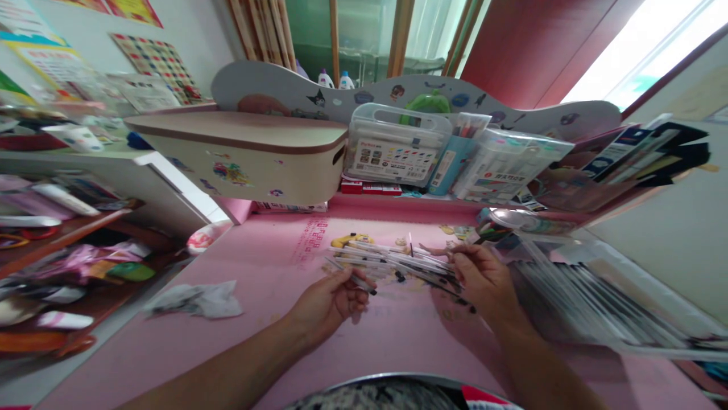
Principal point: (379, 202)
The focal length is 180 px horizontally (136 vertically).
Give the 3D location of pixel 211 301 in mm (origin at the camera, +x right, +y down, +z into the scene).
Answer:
(-251, 197, 264)

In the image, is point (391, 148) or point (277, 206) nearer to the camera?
point (391, 148)

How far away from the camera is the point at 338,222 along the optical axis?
1.519ft

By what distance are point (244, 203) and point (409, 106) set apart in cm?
44.8

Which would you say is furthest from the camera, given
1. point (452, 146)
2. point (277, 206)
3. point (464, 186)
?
point (277, 206)

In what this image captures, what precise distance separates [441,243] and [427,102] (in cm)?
38.6

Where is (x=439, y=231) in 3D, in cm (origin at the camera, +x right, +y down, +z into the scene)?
(15.9, 10.2, 46.6)

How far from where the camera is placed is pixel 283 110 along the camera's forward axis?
32.1 centimetres

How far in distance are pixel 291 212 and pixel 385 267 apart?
0.310 metres

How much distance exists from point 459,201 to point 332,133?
0.283m

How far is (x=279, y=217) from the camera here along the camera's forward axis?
458mm

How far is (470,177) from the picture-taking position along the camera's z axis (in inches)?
12.12

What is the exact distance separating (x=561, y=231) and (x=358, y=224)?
0.464 metres

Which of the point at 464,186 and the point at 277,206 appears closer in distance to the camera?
the point at 464,186

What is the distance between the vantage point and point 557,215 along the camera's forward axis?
373mm

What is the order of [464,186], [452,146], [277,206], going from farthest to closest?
[277,206] → [464,186] → [452,146]

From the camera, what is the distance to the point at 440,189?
36.1cm

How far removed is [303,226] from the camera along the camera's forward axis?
0.439 metres

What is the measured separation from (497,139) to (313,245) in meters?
0.425

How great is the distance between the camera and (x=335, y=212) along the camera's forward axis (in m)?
0.491

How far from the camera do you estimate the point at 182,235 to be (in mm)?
1109

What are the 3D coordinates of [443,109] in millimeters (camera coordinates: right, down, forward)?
(110, -211, 301)
